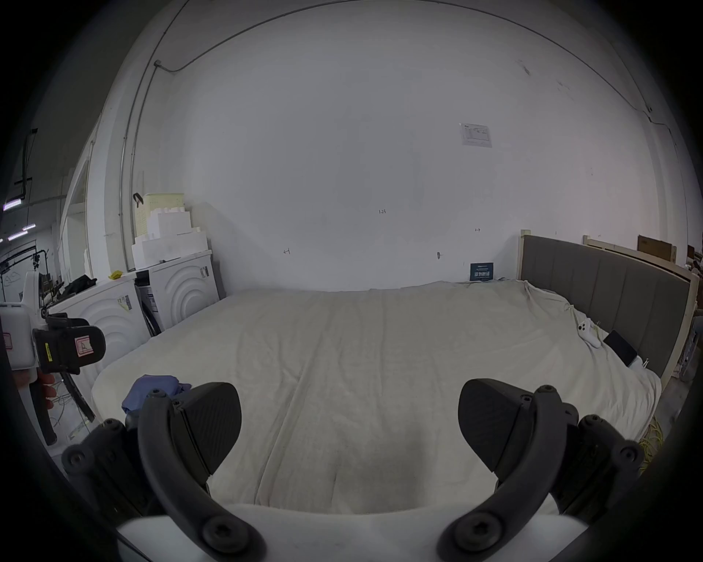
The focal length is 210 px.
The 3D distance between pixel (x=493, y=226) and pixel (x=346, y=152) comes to 1055 mm.
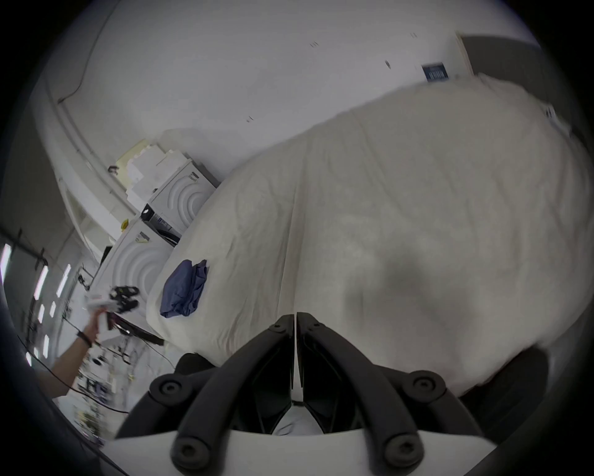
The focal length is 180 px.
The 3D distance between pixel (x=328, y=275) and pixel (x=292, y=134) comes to 1142 mm.
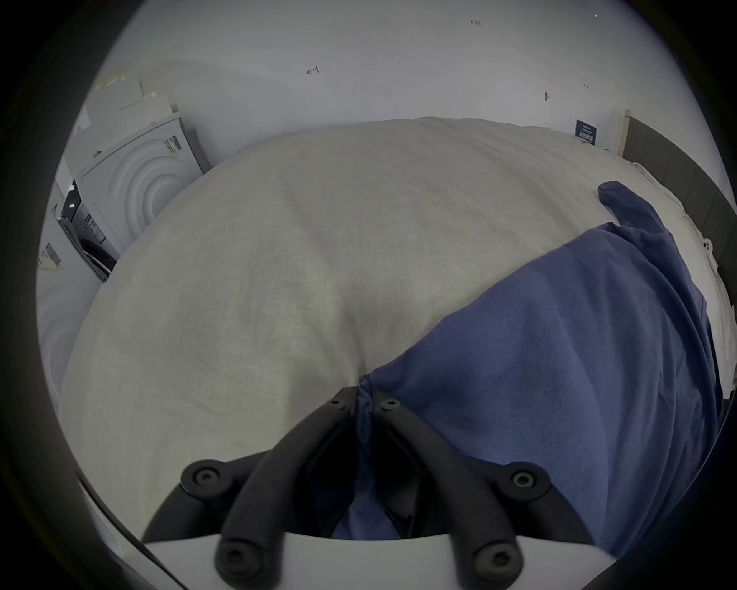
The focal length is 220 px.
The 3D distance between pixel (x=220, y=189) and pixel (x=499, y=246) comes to 477 mm.
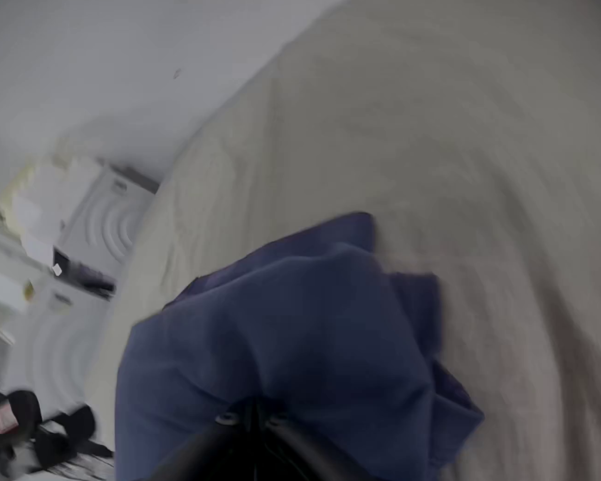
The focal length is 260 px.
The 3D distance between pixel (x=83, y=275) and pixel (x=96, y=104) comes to 871 mm.
